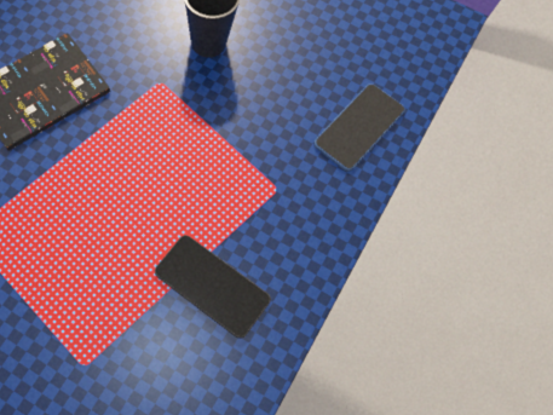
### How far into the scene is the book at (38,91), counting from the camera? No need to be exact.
From where the picture was taken, the book at (38,91) is about 86 cm away.

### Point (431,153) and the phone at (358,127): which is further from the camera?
Looking at point (431,153) and the phone at (358,127), the one further back is point (431,153).

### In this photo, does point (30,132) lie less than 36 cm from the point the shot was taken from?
No

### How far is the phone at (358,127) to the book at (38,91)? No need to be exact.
A string stretched from the phone at (358,127) to the book at (38,91) would measure 49 cm.

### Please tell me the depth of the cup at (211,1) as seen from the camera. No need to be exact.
By my estimate, the cup at (211,1) is 91 cm from the camera.

